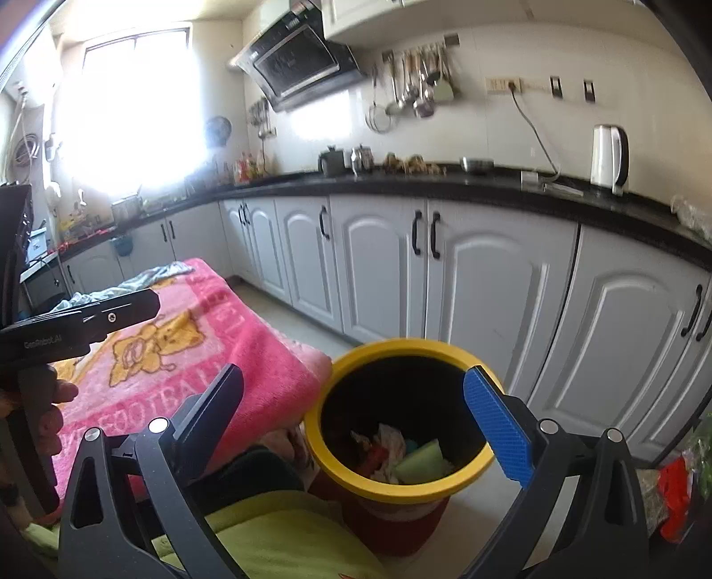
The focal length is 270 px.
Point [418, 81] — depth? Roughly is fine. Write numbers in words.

ninety-eight centimetres

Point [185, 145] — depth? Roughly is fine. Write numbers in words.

one hundred eighty centimetres

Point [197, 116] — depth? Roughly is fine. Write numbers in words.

one hundred seventy-eight centimetres

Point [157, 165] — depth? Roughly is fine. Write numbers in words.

one hundred sixty-seven centimetres

